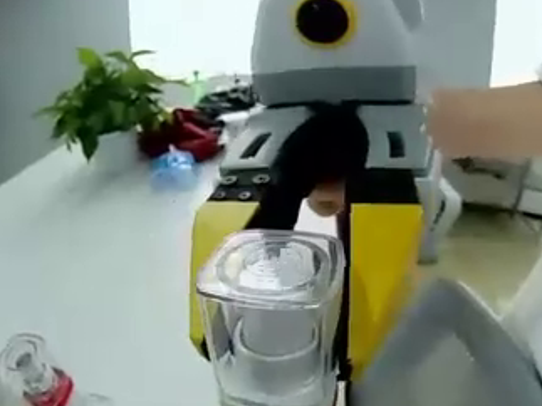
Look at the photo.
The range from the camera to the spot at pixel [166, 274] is 523 mm.
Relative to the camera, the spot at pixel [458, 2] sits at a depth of 1730 mm.
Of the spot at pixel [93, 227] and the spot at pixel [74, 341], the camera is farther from the spot at pixel [93, 227].
